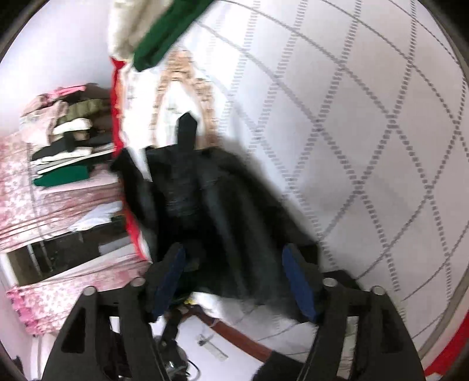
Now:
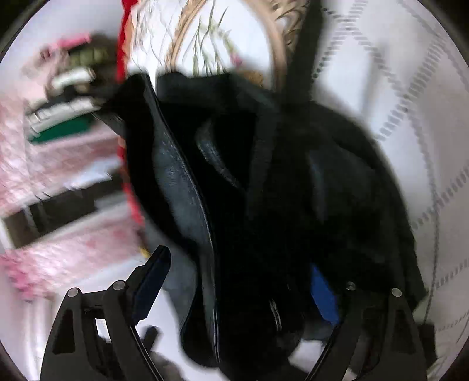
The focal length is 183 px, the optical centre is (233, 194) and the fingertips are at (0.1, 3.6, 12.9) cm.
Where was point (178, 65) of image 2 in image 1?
[157, 134]
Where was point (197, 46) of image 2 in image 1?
[166, 120]
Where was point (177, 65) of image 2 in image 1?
[157, 134]
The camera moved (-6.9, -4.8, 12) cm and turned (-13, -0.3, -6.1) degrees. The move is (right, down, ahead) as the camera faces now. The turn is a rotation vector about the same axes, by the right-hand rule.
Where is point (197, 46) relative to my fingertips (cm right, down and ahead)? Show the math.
In image 1: (166, 120)
Lens distortion: too large to triangulate
Depth ~ 17.1 cm
Right of the camera ~ -4.6 cm
Down from the camera ~ -18.9 cm
Offset = (right, down, depth) - fingertips = (-4.6, -18.9, 17.1) - (0.1, 3.6, 12.9) = (-4.7, -22.5, 4.2) cm
Would closing now pinch that exact spot? no
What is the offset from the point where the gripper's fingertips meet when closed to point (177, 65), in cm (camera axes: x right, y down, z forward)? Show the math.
In image 1: (157, 134)
Lens distortion: too large to triangulate
Depth ~ 21.2 cm
Right of the camera ~ -8.4 cm
Down from the camera ~ -19.2 cm
Offset = (right, down, depth) - fingertips = (-8.4, -19.2, 21.2) - (0.1, 3.6, 12.9) = (-8.5, -22.8, 8.3) cm
Would closing now pinch that exact spot? no
